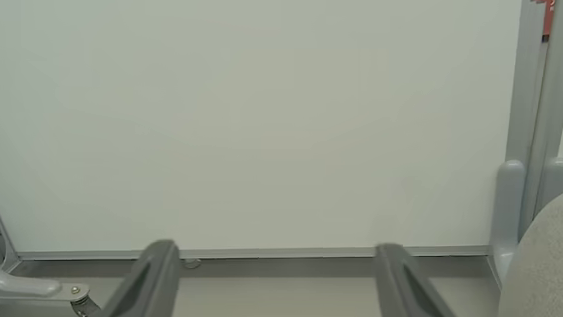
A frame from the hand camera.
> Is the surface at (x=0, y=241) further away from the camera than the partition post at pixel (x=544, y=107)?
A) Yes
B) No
A
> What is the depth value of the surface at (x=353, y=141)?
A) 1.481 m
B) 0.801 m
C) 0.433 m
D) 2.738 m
B
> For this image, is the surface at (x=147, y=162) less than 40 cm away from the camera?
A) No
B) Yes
A
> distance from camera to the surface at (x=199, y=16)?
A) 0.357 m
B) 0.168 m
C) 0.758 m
C
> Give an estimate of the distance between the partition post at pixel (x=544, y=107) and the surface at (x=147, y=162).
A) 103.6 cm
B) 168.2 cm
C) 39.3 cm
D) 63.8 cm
D
